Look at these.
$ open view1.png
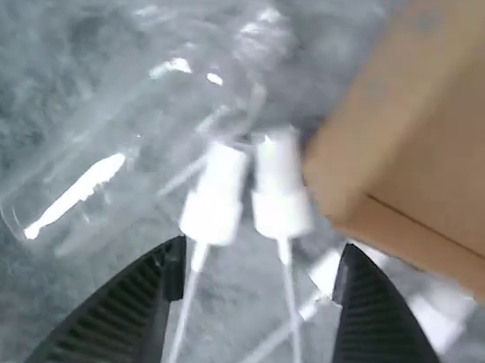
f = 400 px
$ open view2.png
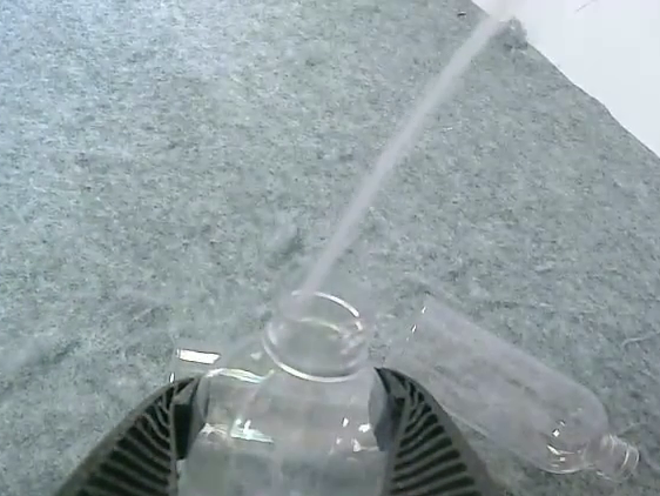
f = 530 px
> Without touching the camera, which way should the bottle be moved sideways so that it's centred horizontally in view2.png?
Left
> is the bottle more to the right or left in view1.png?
Left
